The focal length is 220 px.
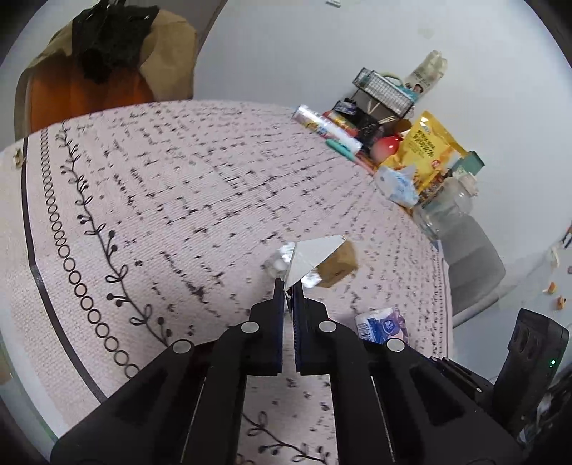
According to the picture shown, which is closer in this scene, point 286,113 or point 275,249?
point 275,249

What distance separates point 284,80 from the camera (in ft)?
3.320

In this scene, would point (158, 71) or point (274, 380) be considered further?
point (158, 71)

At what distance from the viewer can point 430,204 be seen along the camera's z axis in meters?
0.517

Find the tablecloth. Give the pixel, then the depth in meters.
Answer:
(179, 200), 0.190 meters

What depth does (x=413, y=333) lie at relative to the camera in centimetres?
24.4

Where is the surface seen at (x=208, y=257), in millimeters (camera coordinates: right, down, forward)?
(-63, 23, 172)

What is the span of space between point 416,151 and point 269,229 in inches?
25.07

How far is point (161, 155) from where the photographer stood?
21.4 cm

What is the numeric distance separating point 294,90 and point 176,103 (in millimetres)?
913

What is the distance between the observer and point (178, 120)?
27.4 cm

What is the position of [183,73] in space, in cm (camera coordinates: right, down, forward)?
(-26.0, -39.7, 41.0)

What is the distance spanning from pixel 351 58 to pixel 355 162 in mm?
709

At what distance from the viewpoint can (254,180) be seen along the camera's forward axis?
26.9 centimetres

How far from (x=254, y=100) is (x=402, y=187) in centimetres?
105.0

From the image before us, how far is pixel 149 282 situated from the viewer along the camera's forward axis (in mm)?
132

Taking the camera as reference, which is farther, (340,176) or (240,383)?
(340,176)

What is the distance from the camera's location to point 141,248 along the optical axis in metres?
0.143
